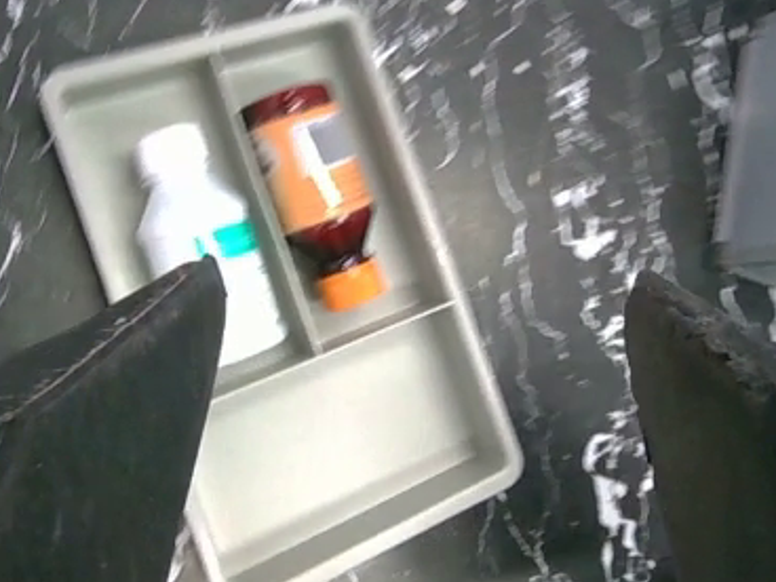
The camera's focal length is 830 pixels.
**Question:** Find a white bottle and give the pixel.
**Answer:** 195,239

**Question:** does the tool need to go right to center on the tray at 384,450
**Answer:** no

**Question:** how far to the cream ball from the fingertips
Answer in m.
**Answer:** not in view

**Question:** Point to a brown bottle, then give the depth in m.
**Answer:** 315,184, 0.354 meters

